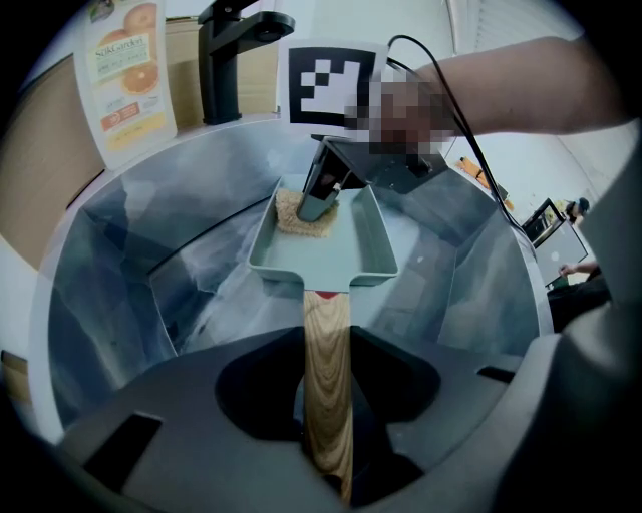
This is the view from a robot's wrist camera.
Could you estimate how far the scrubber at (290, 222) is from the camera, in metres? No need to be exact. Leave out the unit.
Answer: 0.21
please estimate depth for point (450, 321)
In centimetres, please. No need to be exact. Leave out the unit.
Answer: 15
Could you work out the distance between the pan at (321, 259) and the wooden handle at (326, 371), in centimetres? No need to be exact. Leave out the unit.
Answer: 13
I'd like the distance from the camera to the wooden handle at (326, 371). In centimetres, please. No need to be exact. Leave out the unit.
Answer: 9
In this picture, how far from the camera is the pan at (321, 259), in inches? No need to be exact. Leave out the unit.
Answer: 8
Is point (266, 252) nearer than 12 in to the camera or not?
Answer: yes
